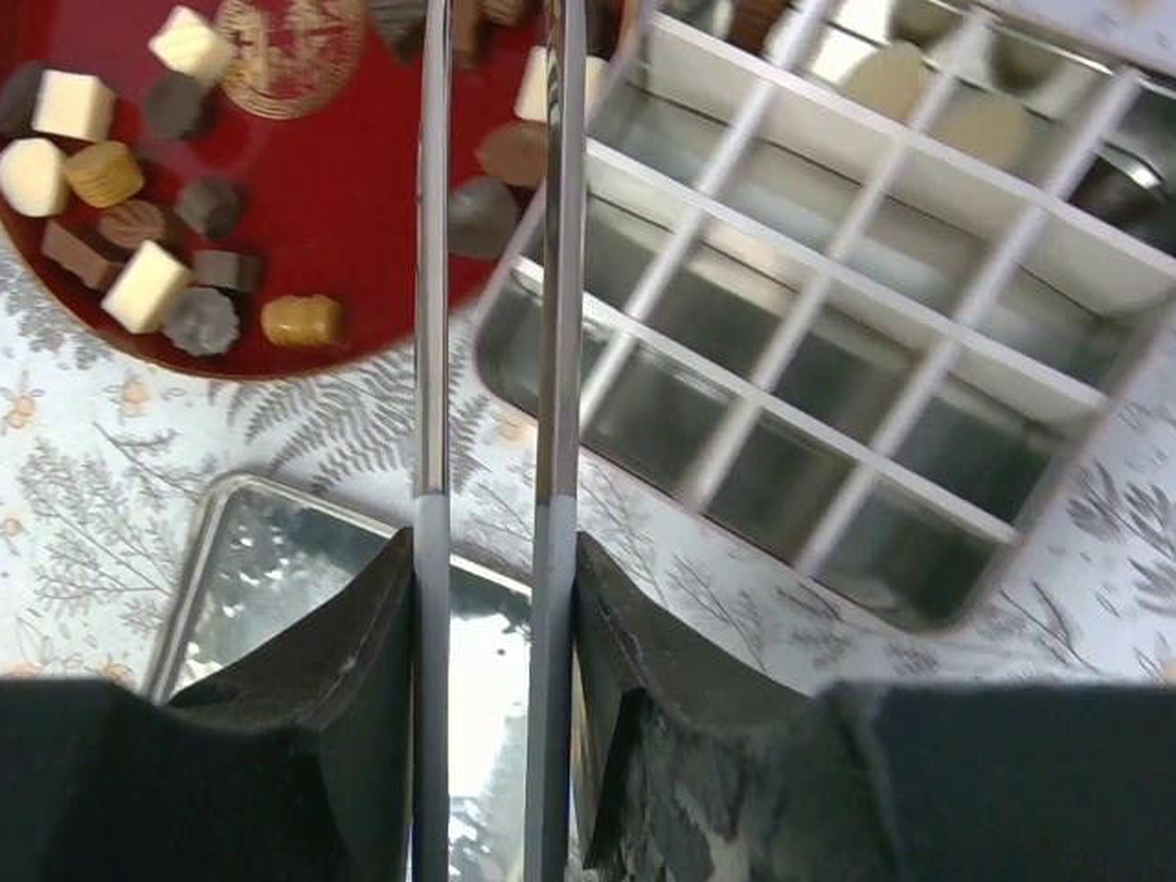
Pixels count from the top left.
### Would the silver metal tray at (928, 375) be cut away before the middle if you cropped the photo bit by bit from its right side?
yes

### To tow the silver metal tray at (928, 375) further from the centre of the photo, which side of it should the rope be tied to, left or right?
right

